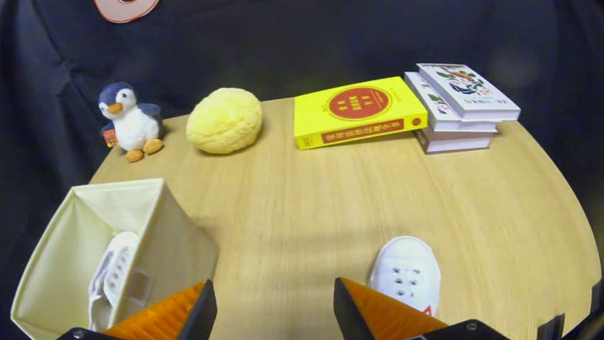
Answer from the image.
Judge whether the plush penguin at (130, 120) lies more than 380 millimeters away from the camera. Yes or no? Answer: Yes
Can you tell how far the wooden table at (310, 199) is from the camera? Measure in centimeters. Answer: 44.7 centimeters
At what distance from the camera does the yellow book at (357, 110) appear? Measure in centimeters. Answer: 53.6 centimeters
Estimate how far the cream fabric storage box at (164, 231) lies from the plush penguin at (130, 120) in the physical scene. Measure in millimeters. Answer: 470 millimeters
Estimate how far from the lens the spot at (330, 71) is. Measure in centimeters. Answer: 73.9 centimeters
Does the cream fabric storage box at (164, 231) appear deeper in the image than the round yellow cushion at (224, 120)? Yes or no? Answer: No
